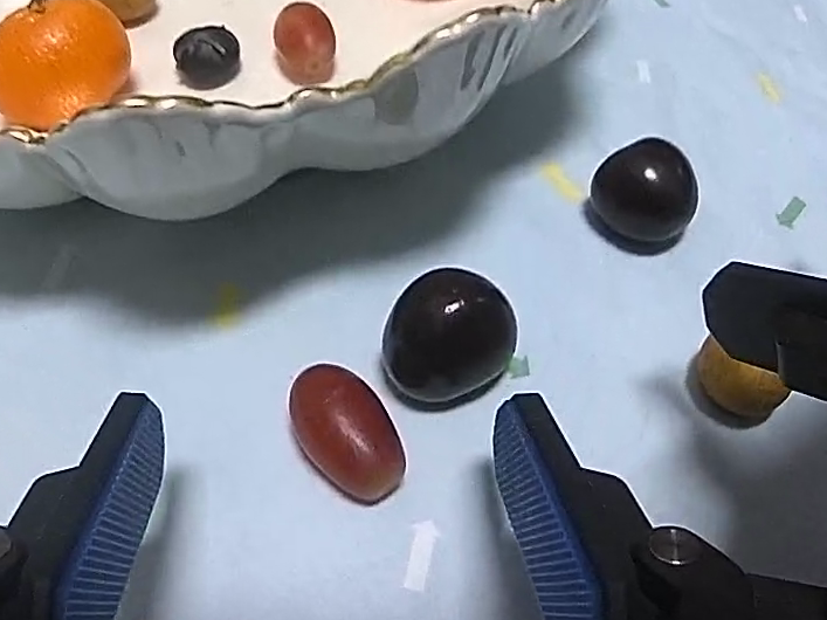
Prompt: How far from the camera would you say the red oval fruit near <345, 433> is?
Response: Approx. 13.2 cm.

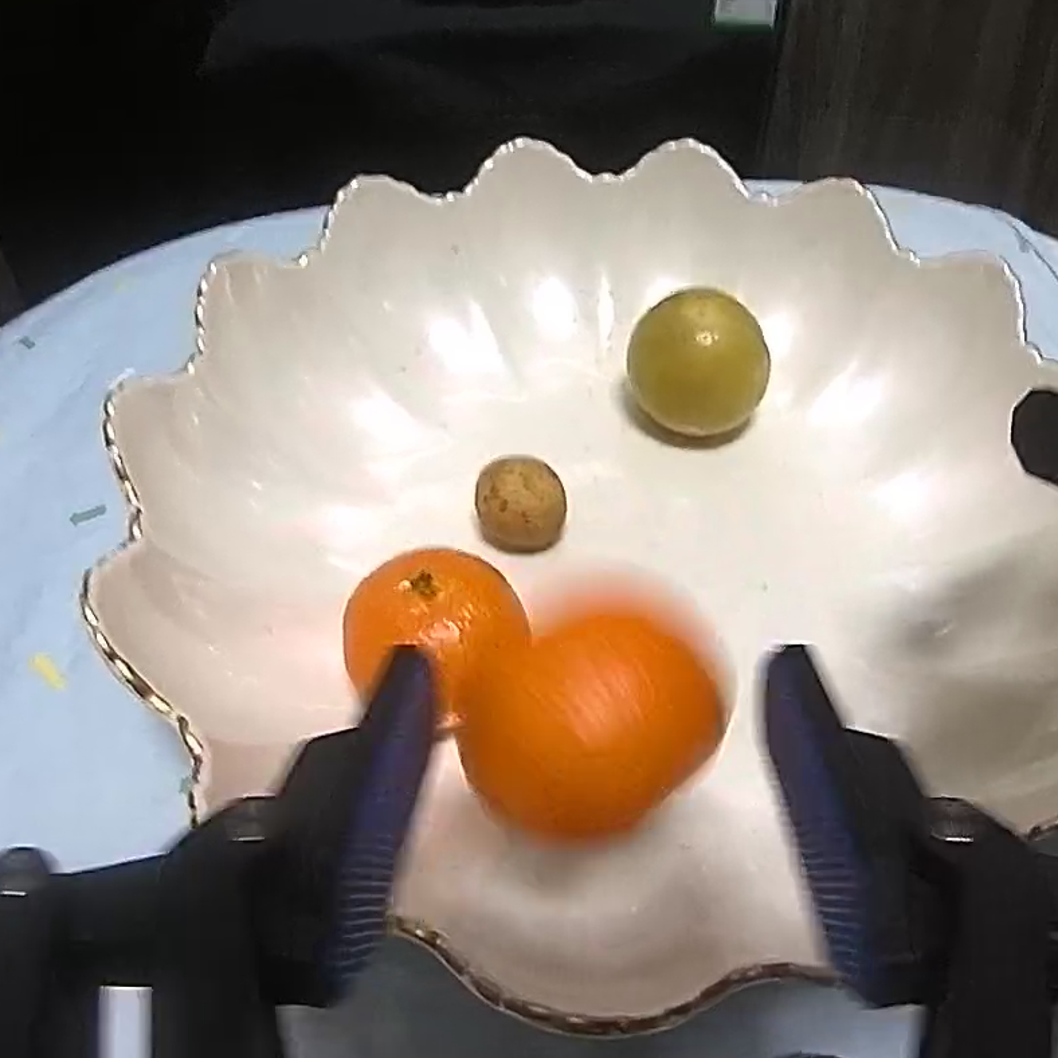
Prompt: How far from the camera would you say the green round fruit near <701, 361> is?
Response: Approx. 25.2 cm.

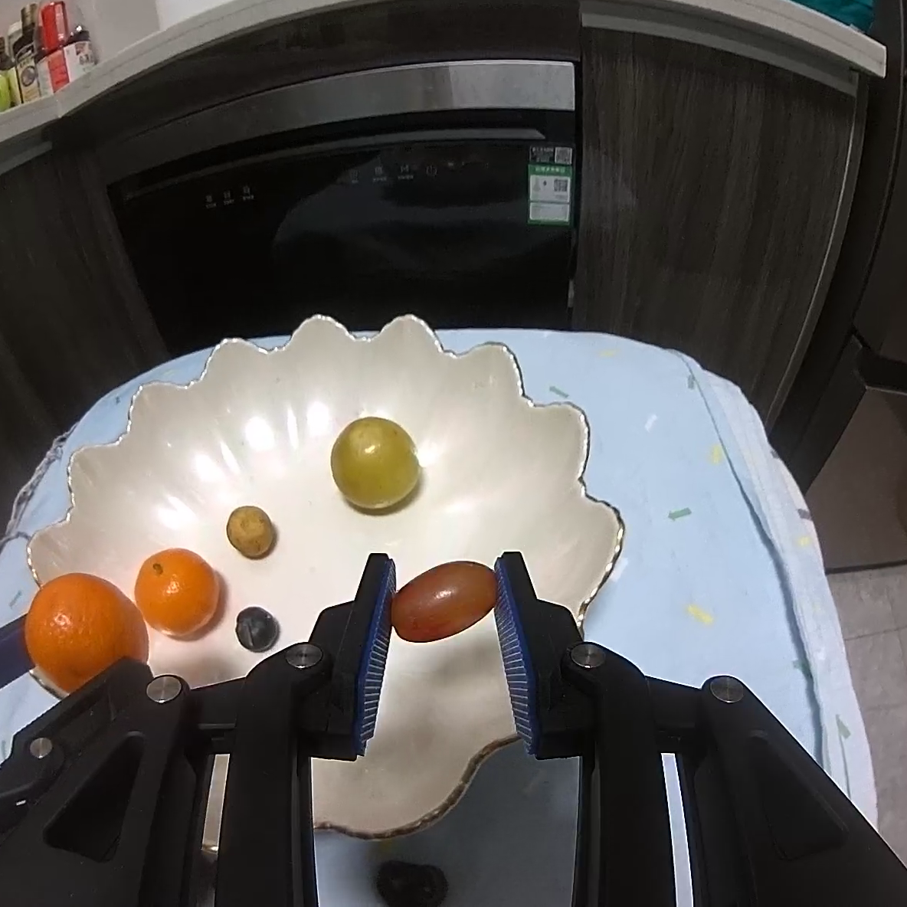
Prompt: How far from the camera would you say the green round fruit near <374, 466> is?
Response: Approx. 23.2 cm.

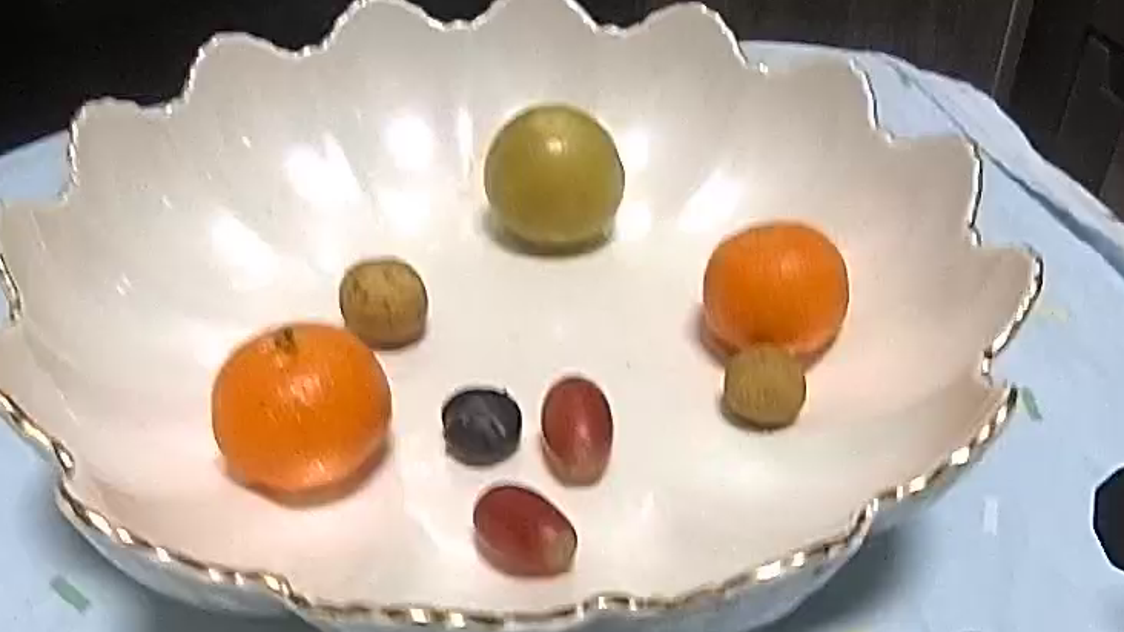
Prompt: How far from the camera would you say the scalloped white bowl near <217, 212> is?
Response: Approx. 29.8 cm.

